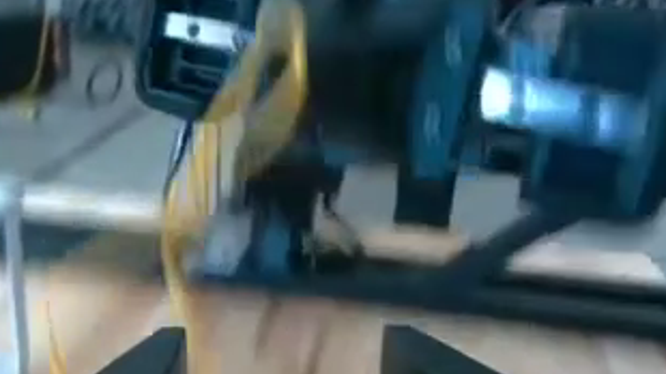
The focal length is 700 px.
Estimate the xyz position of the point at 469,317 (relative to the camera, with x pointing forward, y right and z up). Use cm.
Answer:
(59.4, 11.0, -10.8)

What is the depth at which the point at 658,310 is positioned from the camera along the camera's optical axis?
60.1 cm

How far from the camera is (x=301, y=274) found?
60.1 cm

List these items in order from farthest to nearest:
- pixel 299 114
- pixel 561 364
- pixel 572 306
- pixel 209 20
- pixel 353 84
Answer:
pixel 572 306 → pixel 561 364 → pixel 209 20 → pixel 353 84 → pixel 299 114

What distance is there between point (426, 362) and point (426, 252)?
1.960 ft

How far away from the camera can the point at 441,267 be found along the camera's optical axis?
0.594 metres

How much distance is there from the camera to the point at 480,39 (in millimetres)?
212

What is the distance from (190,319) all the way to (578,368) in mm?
297

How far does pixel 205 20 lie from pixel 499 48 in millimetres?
106

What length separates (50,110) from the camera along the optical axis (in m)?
4.096

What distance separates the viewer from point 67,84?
14.778 ft

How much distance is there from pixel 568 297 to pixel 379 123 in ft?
1.480

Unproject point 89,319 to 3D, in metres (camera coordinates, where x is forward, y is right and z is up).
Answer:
(0.531, -0.195, -0.106)

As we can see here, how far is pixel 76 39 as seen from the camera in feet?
14.807

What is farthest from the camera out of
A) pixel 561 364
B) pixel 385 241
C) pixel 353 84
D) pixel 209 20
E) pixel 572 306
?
pixel 385 241

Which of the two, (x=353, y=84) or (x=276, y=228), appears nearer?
(x=353, y=84)

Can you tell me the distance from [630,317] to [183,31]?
18.45 inches

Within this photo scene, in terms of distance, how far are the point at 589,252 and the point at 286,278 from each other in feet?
1.027

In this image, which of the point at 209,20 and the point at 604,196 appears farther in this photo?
the point at 209,20

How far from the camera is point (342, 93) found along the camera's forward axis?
0.681 ft

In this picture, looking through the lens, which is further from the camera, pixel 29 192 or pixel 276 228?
pixel 29 192

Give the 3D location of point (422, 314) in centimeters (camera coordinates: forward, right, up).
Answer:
(59.1, 7.2, -10.7)

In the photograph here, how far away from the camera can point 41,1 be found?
4346 millimetres
